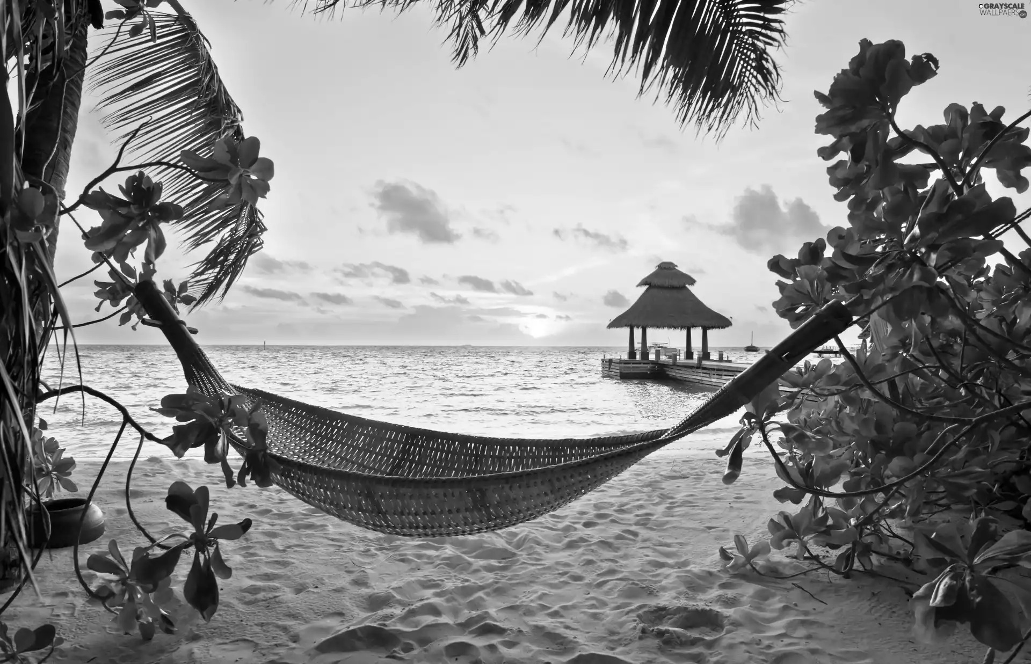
Input: Report the depth value at the small pot on sand. Measure in m. Answer in JSON.
Output: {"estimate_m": 3.46}
Input: Figure out the length of the small pot on sand. Measure in m. Answer in JSON.
Output: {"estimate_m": 0.38}
